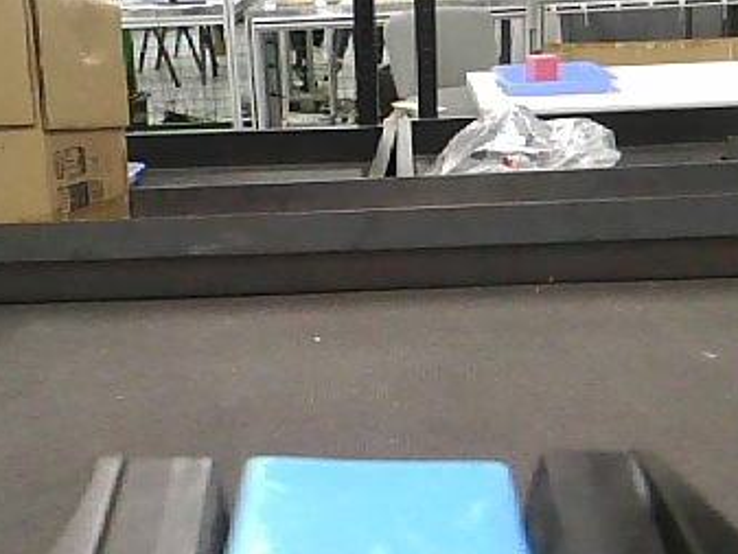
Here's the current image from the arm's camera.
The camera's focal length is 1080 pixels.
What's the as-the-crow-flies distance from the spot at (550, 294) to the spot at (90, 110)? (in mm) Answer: Roughly 498 millimeters.
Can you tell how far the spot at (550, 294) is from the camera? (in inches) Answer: Roughly 37.9 inches.
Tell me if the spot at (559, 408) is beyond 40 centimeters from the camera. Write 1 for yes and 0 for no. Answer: 1
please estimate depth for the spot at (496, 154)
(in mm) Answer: Roughly 1670 millimeters.
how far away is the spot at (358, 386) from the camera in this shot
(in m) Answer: Roughly 0.804 meters.
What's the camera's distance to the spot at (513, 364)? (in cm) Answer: Roughly 82.2 centimeters.
